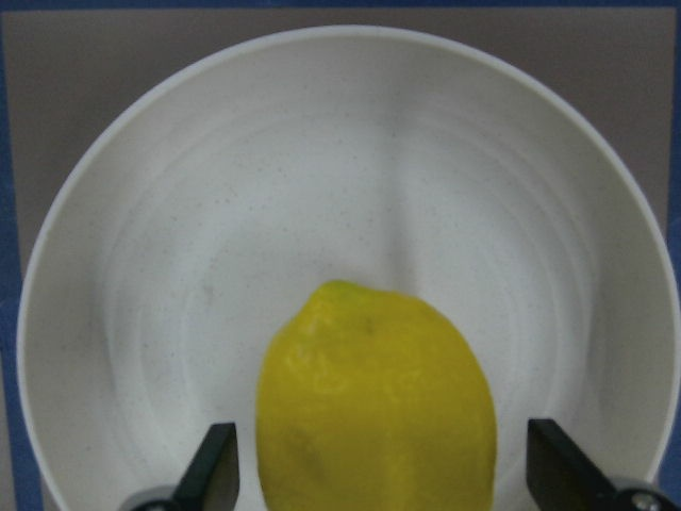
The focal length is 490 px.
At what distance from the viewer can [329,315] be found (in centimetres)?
12.2

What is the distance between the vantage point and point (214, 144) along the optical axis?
0.16 metres

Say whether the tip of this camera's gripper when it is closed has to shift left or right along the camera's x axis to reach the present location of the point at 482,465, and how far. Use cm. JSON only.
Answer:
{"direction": "right", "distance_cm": 2.2}

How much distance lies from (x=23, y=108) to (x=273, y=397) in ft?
0.43

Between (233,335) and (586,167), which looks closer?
(586,167)

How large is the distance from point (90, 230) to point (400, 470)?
0.11 meters

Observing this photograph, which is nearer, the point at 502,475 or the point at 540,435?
the point at 540,435

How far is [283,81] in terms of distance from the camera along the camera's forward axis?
147 millimetres

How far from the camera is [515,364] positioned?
172 millimetres

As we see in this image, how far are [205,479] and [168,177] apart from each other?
0.296ft

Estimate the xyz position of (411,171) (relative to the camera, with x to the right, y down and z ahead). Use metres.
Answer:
(0.023, -0.028, 0.164)

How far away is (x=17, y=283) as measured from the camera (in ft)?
0.56

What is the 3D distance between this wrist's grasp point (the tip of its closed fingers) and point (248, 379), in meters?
0.05

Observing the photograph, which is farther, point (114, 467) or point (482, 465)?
point (114, 467)

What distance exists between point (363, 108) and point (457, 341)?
0.08 meters

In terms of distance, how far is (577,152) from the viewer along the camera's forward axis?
148 millimetres

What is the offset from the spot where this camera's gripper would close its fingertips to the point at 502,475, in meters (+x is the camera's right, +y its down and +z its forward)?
(0.045, 0.020, 0.015)

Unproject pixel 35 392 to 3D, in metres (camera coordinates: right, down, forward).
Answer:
(-0.092, 0.041, 0.148)

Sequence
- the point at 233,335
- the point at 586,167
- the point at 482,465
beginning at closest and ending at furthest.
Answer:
the point at 482,465 < the point at 586,167 < the point at 233,335

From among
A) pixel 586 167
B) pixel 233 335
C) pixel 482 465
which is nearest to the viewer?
pixel 482 465

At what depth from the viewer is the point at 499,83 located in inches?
5.65

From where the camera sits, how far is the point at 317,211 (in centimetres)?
16.6

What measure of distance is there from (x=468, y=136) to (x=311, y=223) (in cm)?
5.8

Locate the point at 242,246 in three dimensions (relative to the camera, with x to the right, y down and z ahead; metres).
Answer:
(-0.034, -0.003, 0.166)

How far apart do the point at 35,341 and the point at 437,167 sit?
135 mm

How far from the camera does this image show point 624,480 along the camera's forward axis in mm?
152

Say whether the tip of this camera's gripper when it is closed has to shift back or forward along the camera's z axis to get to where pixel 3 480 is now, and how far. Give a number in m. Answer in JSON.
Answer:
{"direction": "forward", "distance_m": 0.019}
